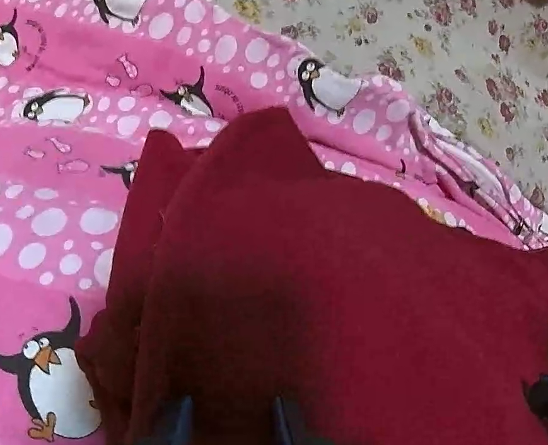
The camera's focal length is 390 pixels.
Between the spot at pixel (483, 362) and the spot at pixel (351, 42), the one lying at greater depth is the spot at pixel (351, 42).
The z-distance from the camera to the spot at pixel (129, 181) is 8.7 inches.
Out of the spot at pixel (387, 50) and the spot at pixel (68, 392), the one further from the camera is the spot at pixel (387, 50).
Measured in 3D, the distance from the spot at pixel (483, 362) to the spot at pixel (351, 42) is 11.5 inches.
